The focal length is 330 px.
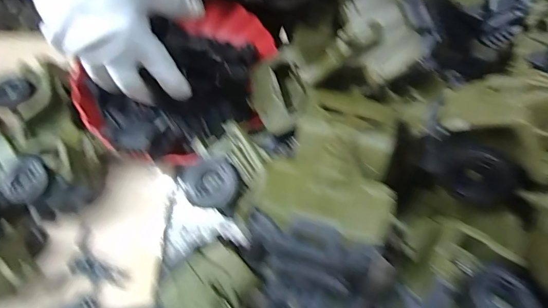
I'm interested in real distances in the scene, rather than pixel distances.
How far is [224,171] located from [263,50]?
247 mm

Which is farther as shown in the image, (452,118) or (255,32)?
(255,32)

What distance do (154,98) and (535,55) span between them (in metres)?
0.381

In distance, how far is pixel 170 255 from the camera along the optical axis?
0.390 m

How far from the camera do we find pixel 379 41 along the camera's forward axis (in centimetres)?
26.2

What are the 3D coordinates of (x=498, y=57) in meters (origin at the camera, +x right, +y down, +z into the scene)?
(0.283, -0.121, 0.386)

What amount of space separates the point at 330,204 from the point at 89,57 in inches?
8.91

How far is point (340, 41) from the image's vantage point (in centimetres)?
27.8

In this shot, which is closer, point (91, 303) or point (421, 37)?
point (421, 37)

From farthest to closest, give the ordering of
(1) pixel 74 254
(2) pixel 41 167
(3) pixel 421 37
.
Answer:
(1) pixel 74 254 → (2) pixel 41 167 → (3) pixel 421 37

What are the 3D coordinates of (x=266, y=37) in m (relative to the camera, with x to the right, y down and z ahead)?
(-0.009, -0.160, 0.448)

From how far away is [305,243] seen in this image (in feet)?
0.570

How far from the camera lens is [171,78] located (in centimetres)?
31.2

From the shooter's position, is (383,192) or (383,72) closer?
(383,192)

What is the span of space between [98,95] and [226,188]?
25.2cm

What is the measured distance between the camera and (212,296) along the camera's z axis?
0.968 ft

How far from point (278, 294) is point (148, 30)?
0.766 ft

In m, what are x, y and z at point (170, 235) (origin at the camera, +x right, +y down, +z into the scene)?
(-0.119, 0.096, 0.399)

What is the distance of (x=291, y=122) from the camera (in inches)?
13.01

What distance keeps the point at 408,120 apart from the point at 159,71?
0.232 meters

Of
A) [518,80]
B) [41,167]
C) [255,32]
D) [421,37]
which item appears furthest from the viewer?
[255,32]

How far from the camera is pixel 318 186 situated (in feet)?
0.627

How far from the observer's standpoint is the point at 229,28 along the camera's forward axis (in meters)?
0.481
